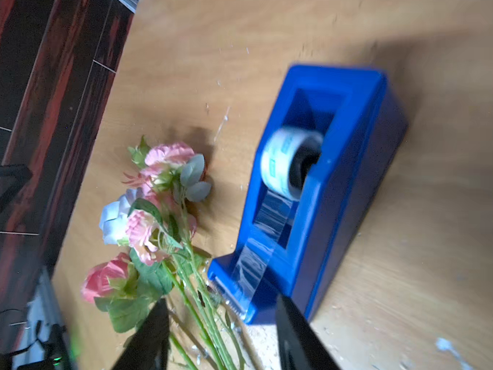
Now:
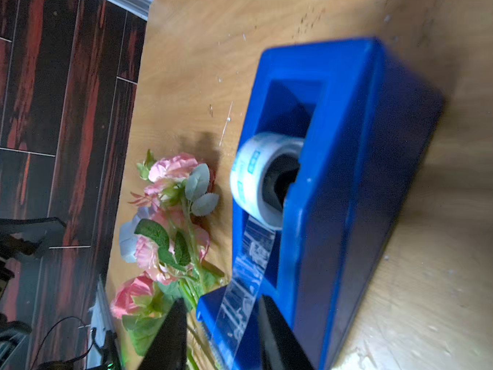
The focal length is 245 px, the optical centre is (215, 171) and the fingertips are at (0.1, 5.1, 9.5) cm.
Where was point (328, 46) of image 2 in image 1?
[348, 70]
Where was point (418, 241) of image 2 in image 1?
[383, 221]
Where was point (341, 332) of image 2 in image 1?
[322, 292]
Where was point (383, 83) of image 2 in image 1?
[381, 104]
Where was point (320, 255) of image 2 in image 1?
[321, 226]
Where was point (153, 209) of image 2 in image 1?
[143, 191]
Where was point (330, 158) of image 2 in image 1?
[345, 148]
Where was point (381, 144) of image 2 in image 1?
[372, 145]
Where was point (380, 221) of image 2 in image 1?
[360, 205]
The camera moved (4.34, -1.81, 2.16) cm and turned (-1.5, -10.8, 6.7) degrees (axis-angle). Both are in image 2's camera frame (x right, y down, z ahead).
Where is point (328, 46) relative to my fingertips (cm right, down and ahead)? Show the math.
Match in image 1: (348, 70)
Lens distortion: small
Corrected for the turn = (348, 70) rotated by (1.5, 10.8, -6.7) degrees = (402, 29)
Parallax in x = 402 - 328 = 74 px
Pixels from centre = 402 - 215 = 187 px
Depth = (focal length · move right - pixels from centre · move ahead) / parallax = (245 · 4.34 - 187 · 2.16) / 74 = (1063.3 - 403.92) / 74 = 659.38 / 74 = 8.9 cm
Right of the camera ≈ 4.1 cm
Down from the camera ≈ -4.2 cm
From the fingertips = (right, down, depth) - fingertips = (4.1, -4.2, 8.9) - (0.1, 5.1, 9.5) = (4.0, -9.3, -0.6) cm
Between the fingers? no
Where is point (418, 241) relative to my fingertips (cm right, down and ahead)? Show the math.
Match in image 1: (383, 221)
Lens distortion: small
Corrected for the turn = (383, 221) rotated by (1.5, 10.8, -6.7) degrees = (466, 196)
Parallax in x = 466 - 418 = 48 px
Pixels from centre = 466 - 215 = 251 px
Depth = (focal length · move right - pixels from centre · move ahead) / parallax = (245 · 4.34 - 251 · 2.16) / 48 = (1063.3 - 542.16) / 48 = 521.14 / 48 = 10.9 cm
Right of the camera ≈ 9.1 cm
Down from the camera ≈ 2.9 cm
From the fingertips = (right, down, depth) - fingertips = (9.1, 2.9, 10.9) - (0.1, 5.1, 9.5) = (9.0, -2.2, 1.4) cm
Between the fingers? no
